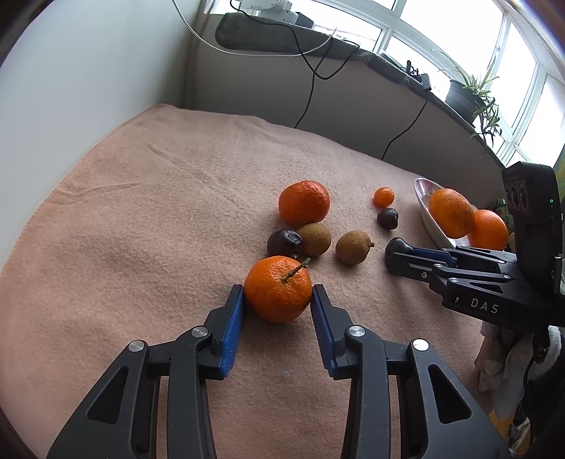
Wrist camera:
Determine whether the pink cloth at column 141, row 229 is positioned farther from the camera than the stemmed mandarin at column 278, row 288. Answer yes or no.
Yes.
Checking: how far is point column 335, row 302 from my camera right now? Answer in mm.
Approx. 136 mm.
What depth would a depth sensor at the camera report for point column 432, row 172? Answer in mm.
Approx. 509 mm.
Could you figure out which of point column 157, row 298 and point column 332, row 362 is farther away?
Point column 157, row 298.
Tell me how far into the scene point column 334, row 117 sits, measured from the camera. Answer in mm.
Approx. 414 mm.
